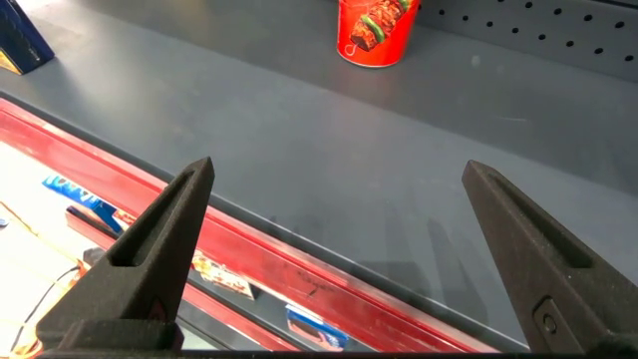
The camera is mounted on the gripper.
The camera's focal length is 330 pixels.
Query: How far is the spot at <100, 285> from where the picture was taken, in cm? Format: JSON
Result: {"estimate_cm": 6.9}
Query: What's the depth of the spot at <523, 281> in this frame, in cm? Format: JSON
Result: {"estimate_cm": 8.6}
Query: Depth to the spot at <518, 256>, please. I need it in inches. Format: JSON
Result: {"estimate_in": 3.5}
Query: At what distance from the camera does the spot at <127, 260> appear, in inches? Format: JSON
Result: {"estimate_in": 3.0}
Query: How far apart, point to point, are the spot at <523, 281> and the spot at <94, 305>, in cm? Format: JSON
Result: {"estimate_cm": 10.2}
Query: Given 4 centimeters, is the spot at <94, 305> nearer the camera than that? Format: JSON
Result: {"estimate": false}
